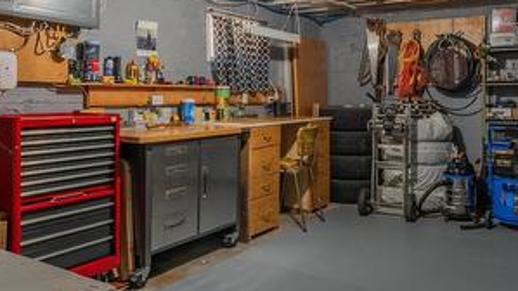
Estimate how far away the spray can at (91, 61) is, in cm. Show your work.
Edges: (91, 42), (92, 81)
Physical span ≈ 28.9 cm
Span in pixels = √((92 − 91)² + (81 − 42)²) = 39 px
Focal length ≈ 490 px
Depth = focal length × physical span ÷ span in pixels = 490 × 28.9 ÷ 39 = 363.1 cm
